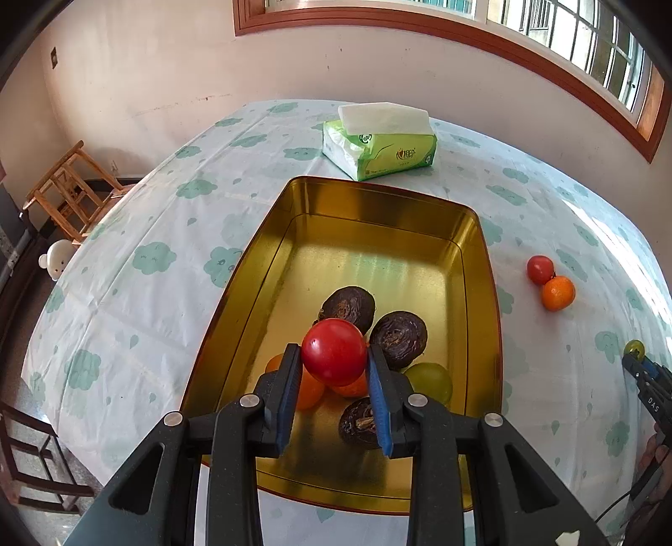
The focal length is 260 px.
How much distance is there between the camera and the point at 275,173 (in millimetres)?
313

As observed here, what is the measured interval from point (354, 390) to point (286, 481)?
0.258ft

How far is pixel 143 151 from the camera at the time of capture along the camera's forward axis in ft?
3.438

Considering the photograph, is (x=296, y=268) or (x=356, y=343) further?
(x=296, y=268)

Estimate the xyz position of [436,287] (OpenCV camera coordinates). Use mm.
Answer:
(90, 2, 215)

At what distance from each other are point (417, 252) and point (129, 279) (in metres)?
0.303

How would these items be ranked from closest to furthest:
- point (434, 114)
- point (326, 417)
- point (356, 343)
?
point (356, 343) < point (326, 417) < point (434, 114)

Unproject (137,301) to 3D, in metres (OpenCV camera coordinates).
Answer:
(-0.195, 0.016, 0.202)

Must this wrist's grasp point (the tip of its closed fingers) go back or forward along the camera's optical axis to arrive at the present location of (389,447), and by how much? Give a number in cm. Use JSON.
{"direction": "back", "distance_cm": 6.5}

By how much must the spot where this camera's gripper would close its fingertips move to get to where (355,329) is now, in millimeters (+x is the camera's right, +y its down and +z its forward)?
(10, -15, -17)

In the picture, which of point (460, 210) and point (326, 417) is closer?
point (326, 417)

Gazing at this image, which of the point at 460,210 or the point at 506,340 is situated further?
the point at 460,210

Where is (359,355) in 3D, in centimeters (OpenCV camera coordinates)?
(1.1, 3.0, 10.7)

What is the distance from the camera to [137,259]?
0.231 metres

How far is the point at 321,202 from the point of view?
0.241 m

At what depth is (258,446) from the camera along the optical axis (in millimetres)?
63

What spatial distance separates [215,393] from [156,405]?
63 mm

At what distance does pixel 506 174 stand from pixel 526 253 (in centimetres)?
20.3

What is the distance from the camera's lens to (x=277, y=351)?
182 mm

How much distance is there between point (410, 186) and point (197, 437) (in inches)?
12.80

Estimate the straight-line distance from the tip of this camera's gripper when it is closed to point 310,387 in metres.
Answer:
0.031

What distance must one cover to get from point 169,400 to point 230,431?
142 mm

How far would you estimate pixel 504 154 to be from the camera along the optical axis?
15.73 inches

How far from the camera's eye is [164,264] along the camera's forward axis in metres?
0.227

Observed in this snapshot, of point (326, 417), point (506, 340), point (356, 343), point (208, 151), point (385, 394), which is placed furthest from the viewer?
point (208, 151)

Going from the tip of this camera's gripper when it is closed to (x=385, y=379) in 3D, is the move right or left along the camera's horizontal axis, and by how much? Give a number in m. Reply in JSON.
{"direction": "right", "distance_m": 0.019}

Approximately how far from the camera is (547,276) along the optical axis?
7.99 inches
